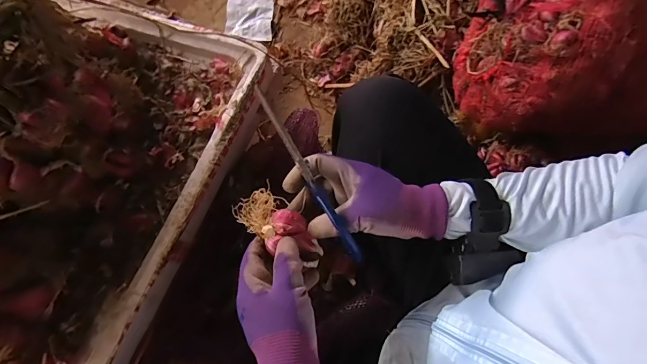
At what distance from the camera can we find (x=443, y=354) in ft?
0.95

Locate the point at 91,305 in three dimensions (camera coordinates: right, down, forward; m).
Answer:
(-0.260, 0.138, 0.404)

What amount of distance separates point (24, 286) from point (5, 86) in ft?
0.65

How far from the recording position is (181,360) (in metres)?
0.43

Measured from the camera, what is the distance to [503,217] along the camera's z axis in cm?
34.9

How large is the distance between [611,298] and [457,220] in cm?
15.1

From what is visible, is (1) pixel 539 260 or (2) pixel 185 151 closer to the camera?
(1) pixel 539 260

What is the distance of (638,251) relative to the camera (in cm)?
20.8

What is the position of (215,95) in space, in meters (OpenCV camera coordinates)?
(-0.148, -0.118, 0.495)

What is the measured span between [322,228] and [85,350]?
29.0cm

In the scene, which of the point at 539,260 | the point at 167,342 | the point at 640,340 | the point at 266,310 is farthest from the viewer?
the point at 167,342

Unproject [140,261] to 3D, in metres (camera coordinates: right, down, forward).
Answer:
(-0.215, 0.093, 0.424)

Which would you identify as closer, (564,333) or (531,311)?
(564,333)

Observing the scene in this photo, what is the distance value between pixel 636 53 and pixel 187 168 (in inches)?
26.50

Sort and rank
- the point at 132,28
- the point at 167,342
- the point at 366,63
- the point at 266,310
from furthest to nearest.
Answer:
1. the point at 366,63
2. the point at 132,28
3. the point at 167,342
4. the point at 266,310

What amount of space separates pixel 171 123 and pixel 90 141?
0.349 ft

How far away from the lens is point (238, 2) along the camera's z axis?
999 millimetres

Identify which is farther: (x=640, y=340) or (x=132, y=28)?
(x=132, y=28)

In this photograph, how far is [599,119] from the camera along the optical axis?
0.62 metres

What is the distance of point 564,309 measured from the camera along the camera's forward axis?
214 mm

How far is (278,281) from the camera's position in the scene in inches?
12.29

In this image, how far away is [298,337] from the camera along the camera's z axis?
0.962 feet

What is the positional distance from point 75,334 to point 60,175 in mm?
175
